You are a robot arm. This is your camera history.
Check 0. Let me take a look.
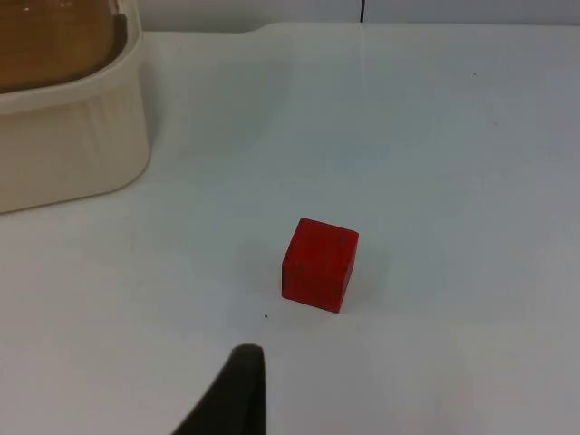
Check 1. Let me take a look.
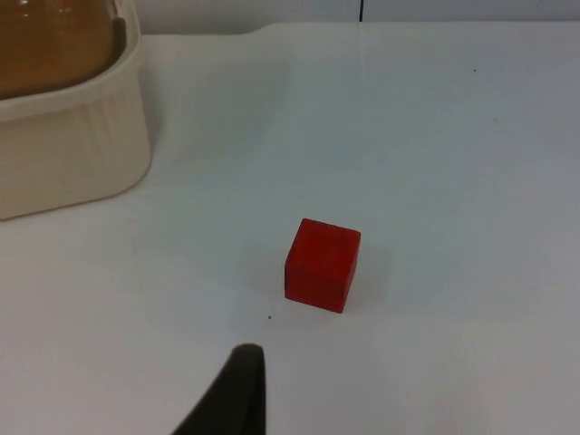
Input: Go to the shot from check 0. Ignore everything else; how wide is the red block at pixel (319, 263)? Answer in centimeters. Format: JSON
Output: {"value_cm": 5.1}
